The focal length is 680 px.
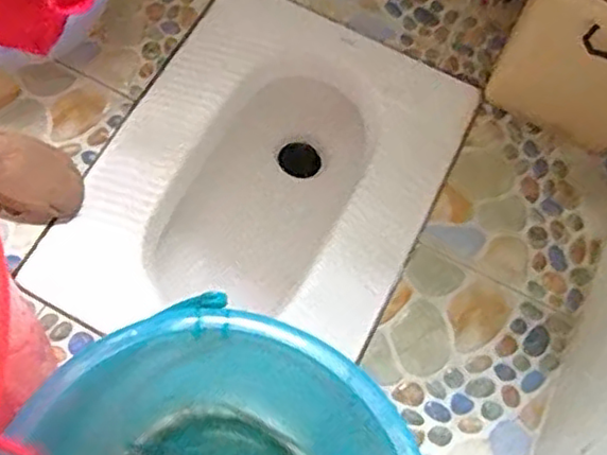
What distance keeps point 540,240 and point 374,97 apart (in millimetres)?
299

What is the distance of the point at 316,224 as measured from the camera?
110.0 cm

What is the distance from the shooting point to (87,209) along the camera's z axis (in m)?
0.871

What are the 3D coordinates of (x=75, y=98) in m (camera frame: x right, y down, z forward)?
(-0.319, -0.182, 0.929)

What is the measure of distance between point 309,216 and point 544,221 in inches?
14.01

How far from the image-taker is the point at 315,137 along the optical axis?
1.139m

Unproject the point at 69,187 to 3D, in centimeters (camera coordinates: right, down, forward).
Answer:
(-30.6, -5.3, 87.5)

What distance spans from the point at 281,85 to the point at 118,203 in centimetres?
40.0

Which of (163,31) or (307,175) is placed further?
(307,175)

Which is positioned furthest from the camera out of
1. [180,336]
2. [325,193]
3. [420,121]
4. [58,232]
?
[325,193]

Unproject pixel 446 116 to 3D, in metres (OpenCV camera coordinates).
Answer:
(0.197, -0.156, 0.957)

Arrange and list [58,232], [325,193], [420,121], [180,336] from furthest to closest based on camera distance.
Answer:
1. [325,193]
2. [420,121]
3. [58,232]
4. [180,336]

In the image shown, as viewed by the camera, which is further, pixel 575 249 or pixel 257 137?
pixel 257 137

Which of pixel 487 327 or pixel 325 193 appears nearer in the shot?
pixel 487 327

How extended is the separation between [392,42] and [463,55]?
0.106 meters

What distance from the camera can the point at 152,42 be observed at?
3.189ft

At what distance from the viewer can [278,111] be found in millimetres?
1153

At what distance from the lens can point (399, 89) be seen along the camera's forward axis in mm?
981

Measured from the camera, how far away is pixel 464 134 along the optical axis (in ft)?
3.087

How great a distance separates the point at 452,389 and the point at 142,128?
528 millimetres

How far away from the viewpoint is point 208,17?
1.008m

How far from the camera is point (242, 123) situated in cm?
114.8

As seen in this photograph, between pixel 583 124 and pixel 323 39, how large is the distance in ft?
1.246
